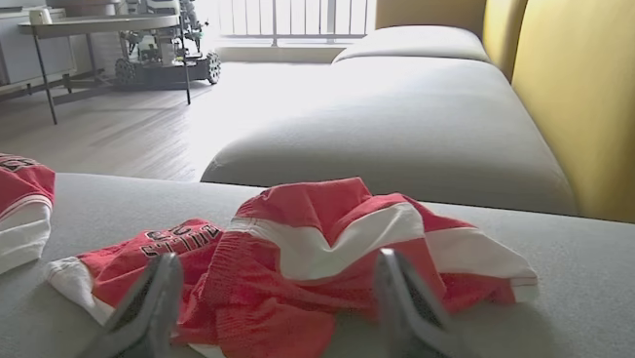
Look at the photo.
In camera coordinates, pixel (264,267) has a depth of 11.1 inches.
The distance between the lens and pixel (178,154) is 75.2 inches.
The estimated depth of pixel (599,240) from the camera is 17.4 inches.
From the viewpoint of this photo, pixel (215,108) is 104.3 inches away.
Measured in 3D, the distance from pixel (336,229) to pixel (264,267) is 2.1 inches.
